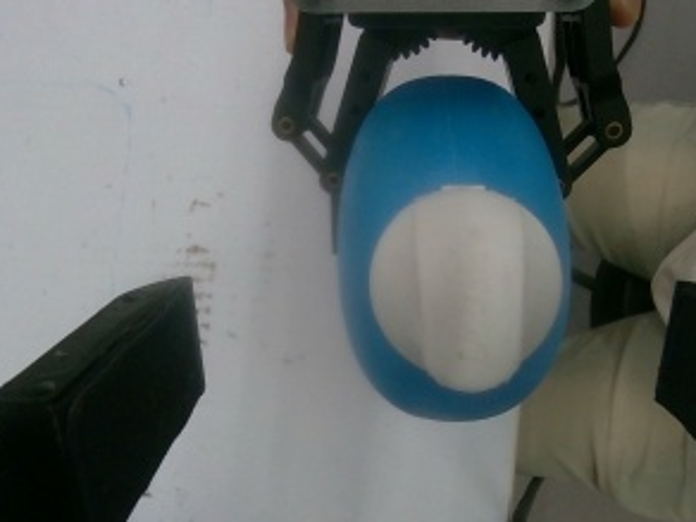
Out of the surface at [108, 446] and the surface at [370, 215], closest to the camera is the surface at [108, 446].
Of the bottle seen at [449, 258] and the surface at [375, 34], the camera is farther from the surface at [375, 34].
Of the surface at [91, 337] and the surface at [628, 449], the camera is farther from the surface at [628, 449].
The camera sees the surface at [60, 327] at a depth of 39.8 cm.
